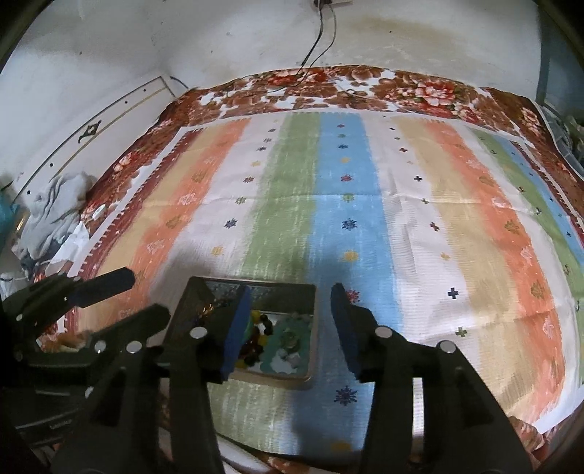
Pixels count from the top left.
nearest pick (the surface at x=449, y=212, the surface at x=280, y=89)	the surface at x=449, y=212
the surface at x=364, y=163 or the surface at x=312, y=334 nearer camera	the surface at x=312, y=334
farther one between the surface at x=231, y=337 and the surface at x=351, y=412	the surface at x=351, y=412
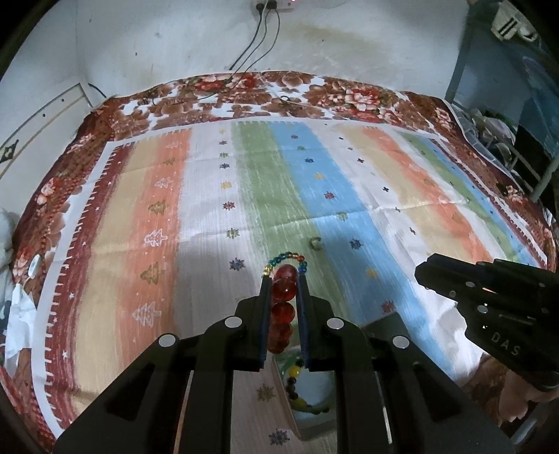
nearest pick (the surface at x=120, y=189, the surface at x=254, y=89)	the surface at x=120, y=189
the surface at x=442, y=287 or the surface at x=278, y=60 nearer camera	the surface at x=442, y=287
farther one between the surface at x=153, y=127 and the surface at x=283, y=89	the surface at x=283, y=89
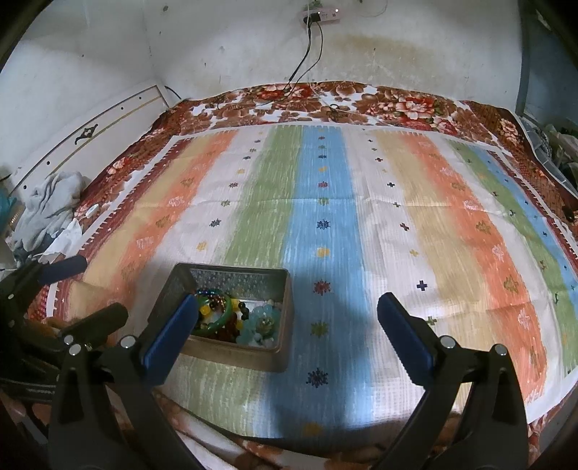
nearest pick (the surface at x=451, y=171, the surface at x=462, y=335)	the surface at x=462, y=335
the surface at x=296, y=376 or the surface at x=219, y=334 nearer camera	the surface at x=296, y=376
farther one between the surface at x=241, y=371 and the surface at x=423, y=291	the surface at x=423, y=291
